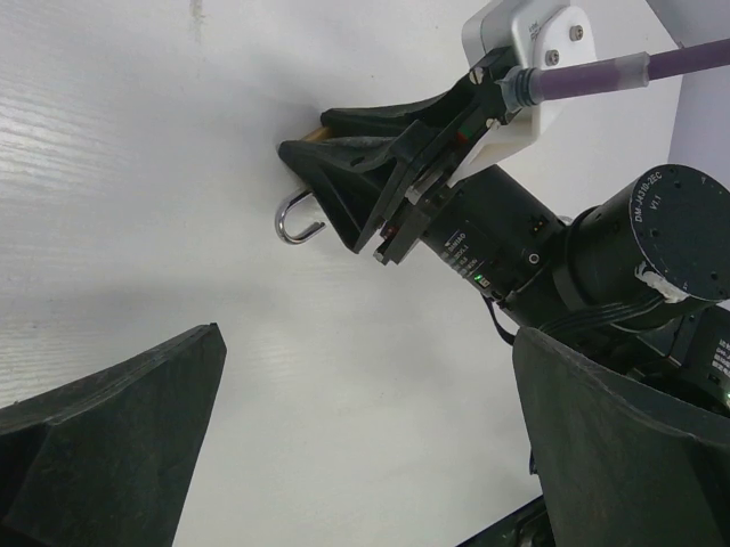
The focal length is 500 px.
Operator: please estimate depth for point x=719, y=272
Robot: 17.6 centimeters
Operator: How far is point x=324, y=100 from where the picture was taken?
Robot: 32.7 centimeters
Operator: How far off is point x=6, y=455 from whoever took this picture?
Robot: 6.7 centimeters
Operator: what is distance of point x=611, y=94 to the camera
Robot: 63.4 centimeters
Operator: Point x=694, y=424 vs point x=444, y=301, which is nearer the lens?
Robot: Point x=694, y=424
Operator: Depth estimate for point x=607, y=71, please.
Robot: 15.4 centimeters
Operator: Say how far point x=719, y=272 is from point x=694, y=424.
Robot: 13.2 centimeters
